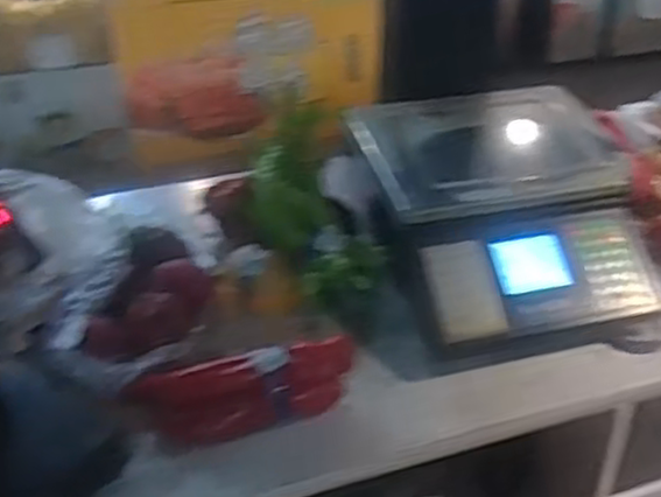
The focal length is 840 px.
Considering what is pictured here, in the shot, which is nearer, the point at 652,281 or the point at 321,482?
the point at 321,482

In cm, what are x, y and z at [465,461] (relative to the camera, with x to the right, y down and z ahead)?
(20.0, 31.2, 123.8)

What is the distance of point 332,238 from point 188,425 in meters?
0.303

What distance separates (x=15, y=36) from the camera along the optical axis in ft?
8.111

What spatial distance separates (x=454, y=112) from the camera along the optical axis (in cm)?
126.6

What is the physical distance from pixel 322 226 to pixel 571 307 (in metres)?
0.334

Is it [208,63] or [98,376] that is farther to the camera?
[208,63]

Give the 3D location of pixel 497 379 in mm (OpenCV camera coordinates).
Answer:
(201, 157, 1003)

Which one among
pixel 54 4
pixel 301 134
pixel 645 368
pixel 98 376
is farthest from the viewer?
pixel 54 4

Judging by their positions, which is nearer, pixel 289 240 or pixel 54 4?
pixel 289 240

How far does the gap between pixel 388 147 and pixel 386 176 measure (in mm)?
108

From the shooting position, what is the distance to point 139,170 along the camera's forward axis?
2678 mm

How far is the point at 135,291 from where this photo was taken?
1.029m

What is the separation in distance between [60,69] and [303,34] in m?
0.748

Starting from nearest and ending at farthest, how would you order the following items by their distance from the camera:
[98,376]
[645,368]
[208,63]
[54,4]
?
[98,376] → [645,368] → [54,4] → [208,63]

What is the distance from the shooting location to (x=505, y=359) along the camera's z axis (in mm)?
1010

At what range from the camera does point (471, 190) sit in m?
1.066

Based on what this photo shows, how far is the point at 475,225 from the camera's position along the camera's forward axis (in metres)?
1.032

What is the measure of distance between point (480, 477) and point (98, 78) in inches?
72.35

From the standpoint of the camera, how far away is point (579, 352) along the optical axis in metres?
1.041

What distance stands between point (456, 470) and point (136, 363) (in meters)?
0.531

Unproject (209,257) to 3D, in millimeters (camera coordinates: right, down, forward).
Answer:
(-167, 11, 1187)

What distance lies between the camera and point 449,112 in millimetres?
1261
